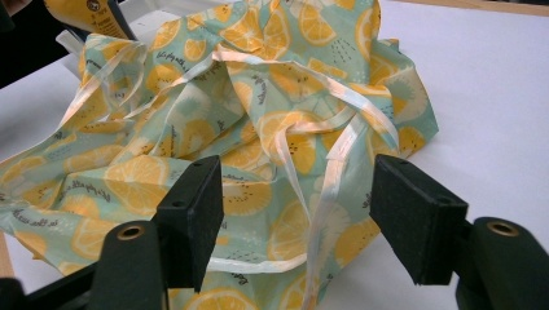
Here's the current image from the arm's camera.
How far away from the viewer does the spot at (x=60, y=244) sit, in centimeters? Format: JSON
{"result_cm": 14.4}

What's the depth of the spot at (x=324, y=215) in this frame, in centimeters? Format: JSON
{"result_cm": 11.8}

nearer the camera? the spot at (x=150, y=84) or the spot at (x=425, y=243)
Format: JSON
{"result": "spot at (x=425, y=243)"}

